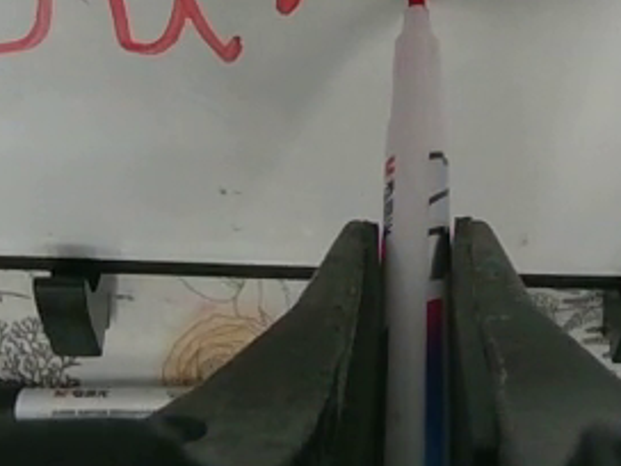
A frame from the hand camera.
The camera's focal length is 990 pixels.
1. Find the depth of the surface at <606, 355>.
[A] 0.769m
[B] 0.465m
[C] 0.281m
[C] 0.281m
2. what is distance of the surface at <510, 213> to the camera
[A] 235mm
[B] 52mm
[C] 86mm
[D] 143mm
[A] 235mm
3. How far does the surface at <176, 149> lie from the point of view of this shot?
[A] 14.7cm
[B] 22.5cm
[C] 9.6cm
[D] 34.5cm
[B] 22.5cm
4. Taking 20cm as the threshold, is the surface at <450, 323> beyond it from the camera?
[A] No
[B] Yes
[A] No
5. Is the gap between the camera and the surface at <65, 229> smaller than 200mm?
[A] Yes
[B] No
[B] No
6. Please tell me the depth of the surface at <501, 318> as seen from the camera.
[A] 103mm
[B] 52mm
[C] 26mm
[A] 103mm
